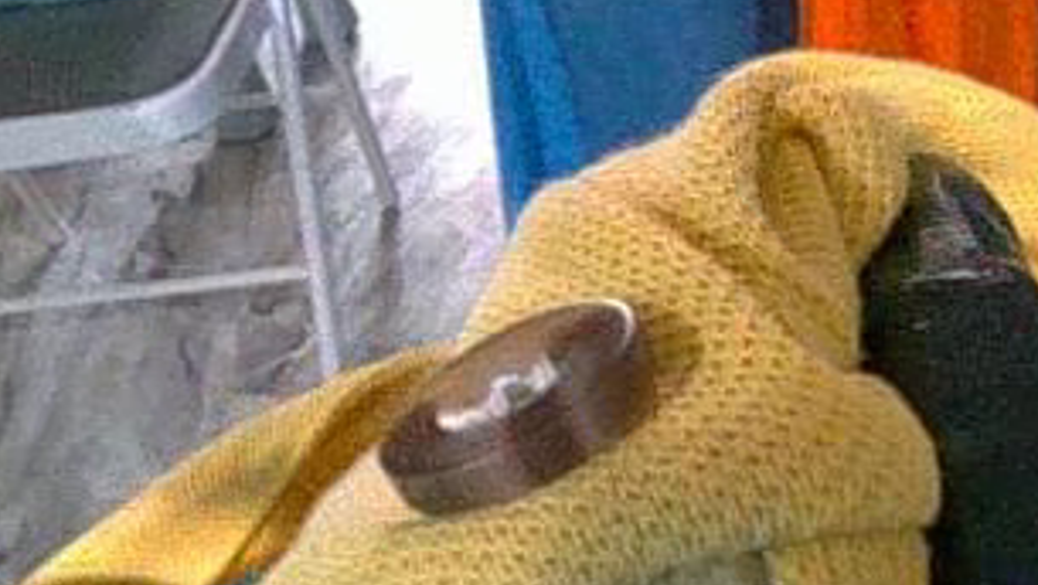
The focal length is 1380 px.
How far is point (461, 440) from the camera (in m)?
0.061
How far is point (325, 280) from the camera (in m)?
1.140
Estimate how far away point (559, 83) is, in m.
0.913
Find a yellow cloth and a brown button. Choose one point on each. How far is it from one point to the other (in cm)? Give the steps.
Yellow cloth: at (774, 491), depth ≈ 5.9 cm
Brown button: at (556, 389), depth ≈ 6.1 cm
Gap in the image plane ≈ 1.0 cm
Depth gap = 6.1 - 5.9 = 0.2 cm
Total distance = √(gap in the image plane² + depth gap²) = √(1.0² + 0.2²) = 1.0 cm
